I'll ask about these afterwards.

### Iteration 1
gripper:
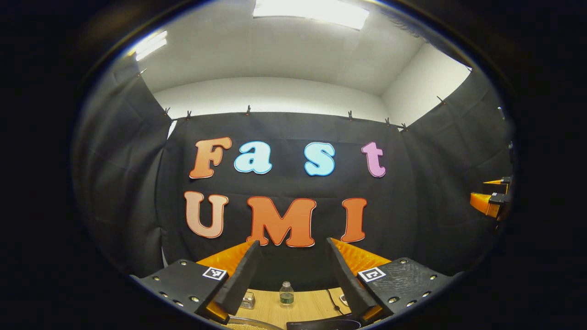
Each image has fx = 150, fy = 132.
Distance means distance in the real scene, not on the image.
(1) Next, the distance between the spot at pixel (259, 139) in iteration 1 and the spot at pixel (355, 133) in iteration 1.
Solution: approx. 21 in
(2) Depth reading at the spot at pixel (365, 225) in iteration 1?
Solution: approx. 23 in

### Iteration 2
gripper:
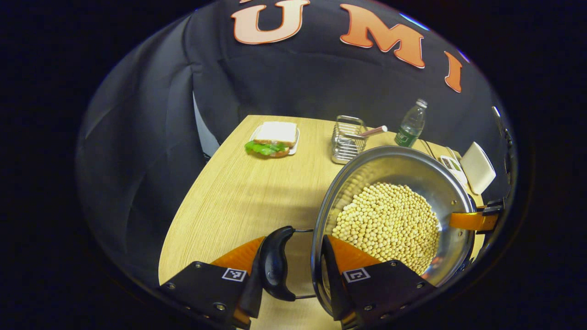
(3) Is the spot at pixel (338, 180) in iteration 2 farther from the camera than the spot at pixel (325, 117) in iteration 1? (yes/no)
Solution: no
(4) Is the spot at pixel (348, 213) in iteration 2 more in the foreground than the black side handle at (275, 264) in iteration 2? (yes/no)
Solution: no
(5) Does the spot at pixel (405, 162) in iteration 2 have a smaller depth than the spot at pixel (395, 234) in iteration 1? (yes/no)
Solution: yes
